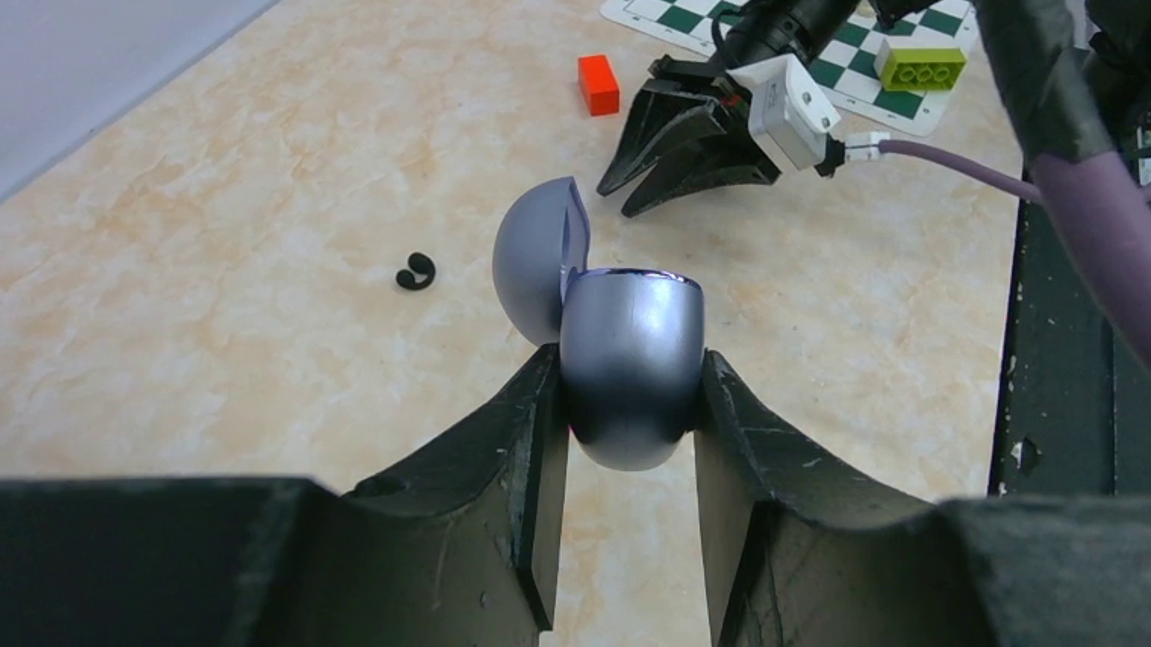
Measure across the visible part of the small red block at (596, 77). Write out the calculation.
Physical size ≈ 5.3 cm
Edges: (591, 56), (606, 114)
Size in pixels = √((606 - 591)² + (114 - 56)²) = 60 px
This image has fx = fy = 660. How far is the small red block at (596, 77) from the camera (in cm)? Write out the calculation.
Distance = focal length × physical size / size in pixels = 660 × 5.3 / 60 = 58.3 cm
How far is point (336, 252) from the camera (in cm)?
46.6
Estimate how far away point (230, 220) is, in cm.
47.9
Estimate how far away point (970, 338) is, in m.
0.44
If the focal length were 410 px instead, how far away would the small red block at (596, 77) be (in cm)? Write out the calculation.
Distance = focal length × physical size / size in pixels = 410 × 5.3 / 60 = 36.2 cm
